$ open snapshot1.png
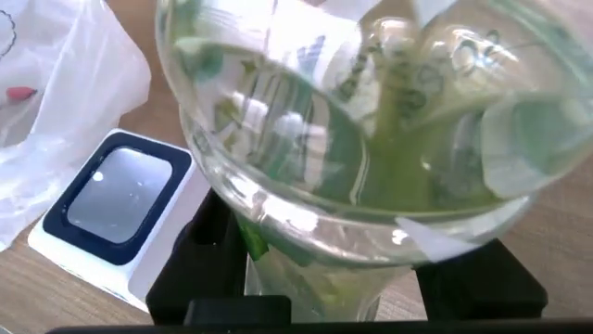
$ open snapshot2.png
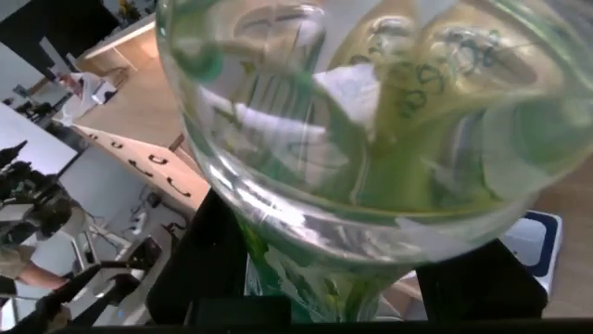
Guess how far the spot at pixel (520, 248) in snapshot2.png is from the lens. Depth: 43.1 centimetres.
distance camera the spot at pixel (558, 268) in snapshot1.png The depth is 23.3 centimetres.
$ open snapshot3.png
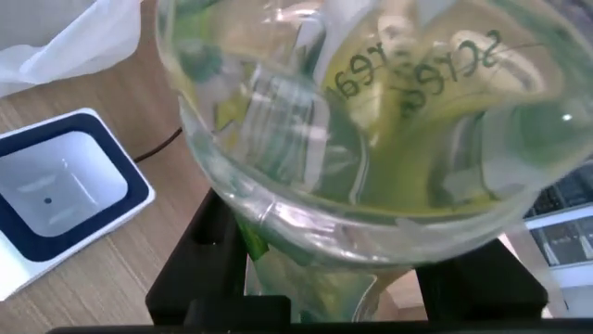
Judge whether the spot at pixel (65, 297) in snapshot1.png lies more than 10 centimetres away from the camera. yes
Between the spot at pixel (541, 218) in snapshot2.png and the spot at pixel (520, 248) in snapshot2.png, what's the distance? That's roughly 7.9 centimetres.
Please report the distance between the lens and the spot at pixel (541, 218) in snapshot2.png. Estimated at 46.8 centimetres.
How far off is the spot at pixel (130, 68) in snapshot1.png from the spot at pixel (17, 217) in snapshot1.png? approx 18.0 centimetres
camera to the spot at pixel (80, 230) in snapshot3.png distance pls Roughly 23.1 centimetres from the viewpoint.
